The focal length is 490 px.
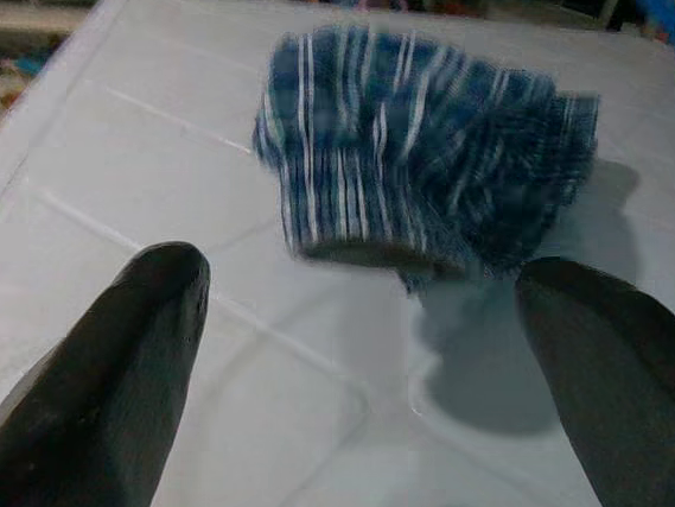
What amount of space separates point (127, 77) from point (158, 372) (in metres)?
0.341

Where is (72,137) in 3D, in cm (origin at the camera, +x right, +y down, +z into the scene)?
(-15.7, -6.9, 28.2)

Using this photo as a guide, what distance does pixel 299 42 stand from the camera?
6.27 inches

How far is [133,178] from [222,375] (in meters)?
0.141

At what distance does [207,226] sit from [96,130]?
122mm

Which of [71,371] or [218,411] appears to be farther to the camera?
[218,411]

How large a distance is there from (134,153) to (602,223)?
0.271 m

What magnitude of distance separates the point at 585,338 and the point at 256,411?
110mm

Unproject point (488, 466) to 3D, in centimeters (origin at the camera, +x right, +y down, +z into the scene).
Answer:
(4.8, 6.8, 15.6)

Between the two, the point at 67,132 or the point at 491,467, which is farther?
the point at 67,132

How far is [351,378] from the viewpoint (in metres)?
0.173

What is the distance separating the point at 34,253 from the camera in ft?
0.685

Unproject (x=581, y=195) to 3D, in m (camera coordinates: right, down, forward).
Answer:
(0.148, -0.035, 0.291)

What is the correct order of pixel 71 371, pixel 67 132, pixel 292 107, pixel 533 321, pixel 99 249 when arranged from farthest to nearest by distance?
pixel 67 132 > pixel 99 249 > pixel 292 107 > pixel 533 321 > pixel 71 371

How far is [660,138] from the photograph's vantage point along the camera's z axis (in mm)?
375

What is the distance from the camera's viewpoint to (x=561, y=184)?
278 mm

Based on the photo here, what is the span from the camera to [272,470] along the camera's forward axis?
14.5 centimetres

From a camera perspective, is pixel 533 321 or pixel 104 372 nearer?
pixel 104 372

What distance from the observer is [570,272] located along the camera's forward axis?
3.42 inches

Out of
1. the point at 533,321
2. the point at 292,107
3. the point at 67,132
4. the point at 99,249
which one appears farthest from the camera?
the point at 67,132

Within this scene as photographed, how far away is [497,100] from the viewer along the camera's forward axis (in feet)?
0.571

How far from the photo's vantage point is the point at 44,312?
0.186 meters
